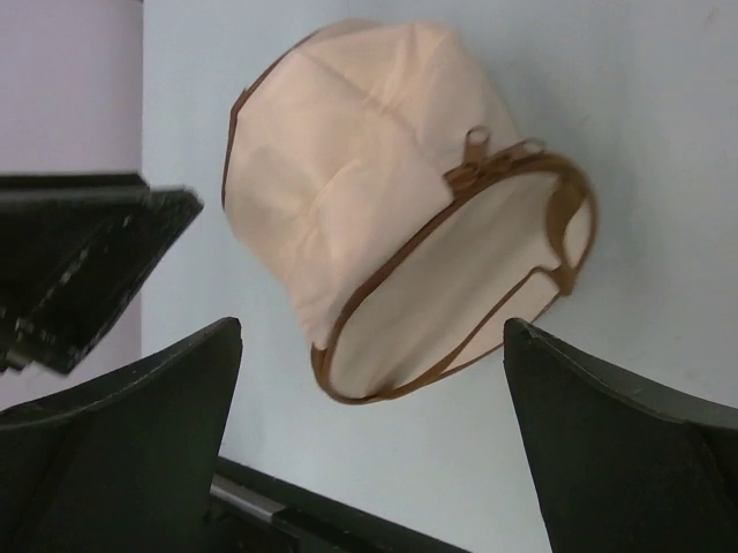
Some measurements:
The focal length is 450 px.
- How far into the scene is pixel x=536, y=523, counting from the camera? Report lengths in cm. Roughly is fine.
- 28 cm from the camera.
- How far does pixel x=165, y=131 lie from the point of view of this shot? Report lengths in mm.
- Depth: 634 mm.
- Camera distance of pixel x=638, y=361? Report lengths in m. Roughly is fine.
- 0.25 m, roughly.
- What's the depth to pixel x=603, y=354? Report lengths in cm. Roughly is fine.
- 26 cm.
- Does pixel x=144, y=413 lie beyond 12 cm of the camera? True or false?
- false
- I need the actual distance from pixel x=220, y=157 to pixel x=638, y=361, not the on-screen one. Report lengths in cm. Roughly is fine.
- Estimated: 48 cm.
